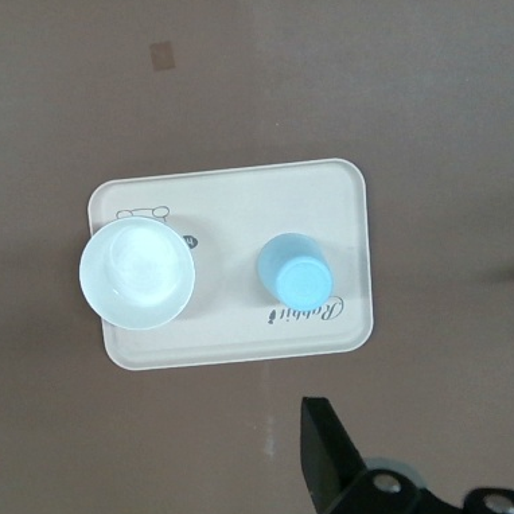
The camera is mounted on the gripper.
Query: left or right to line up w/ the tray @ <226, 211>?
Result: right
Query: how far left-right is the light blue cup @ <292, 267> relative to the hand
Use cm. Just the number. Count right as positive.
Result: 11.5
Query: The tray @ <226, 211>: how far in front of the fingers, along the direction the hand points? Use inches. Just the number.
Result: 16.7
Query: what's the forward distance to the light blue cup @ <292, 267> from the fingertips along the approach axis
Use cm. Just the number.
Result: 33.1
